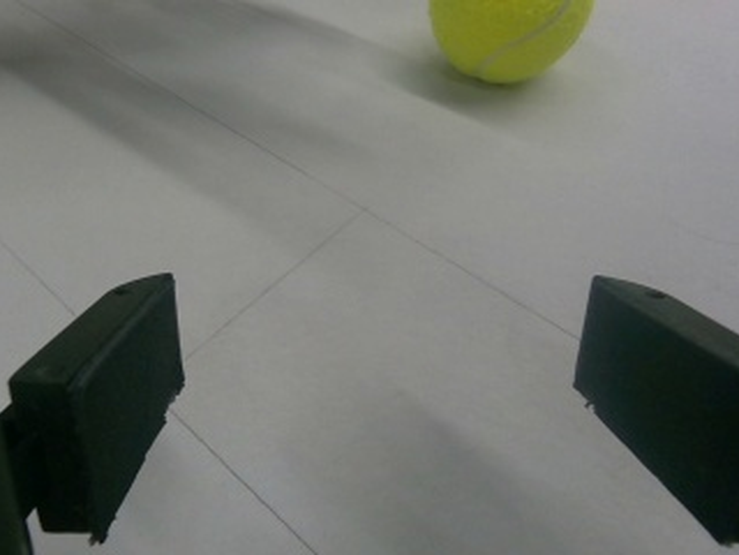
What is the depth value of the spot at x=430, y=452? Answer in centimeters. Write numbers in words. Thirteen centimetres.
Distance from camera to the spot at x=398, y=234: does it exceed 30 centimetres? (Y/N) N.
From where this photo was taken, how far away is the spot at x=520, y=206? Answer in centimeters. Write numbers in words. Nineteen centimetres.
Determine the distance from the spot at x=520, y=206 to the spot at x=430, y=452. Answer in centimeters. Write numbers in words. Ten centimetres.
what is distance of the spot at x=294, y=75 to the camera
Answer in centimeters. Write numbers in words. Twenty-three centimetres.
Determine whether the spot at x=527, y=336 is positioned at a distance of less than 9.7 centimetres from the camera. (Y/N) N.
